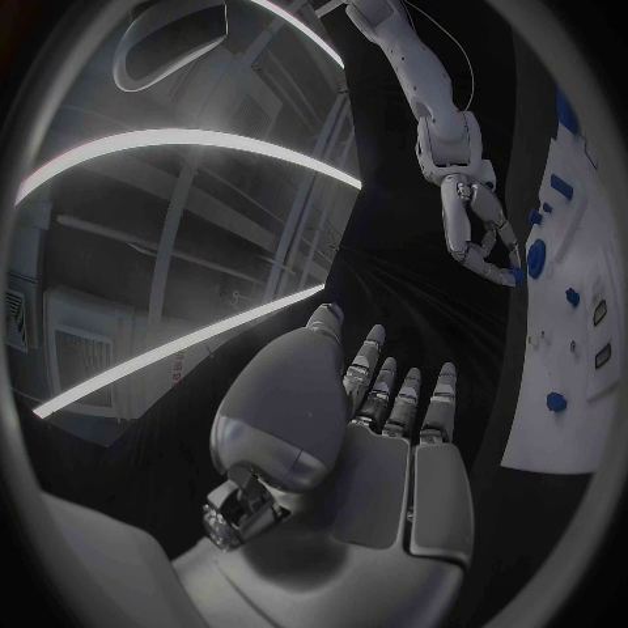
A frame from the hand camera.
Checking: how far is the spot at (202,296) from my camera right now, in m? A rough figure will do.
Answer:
2.01 meters
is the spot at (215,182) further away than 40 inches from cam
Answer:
yes
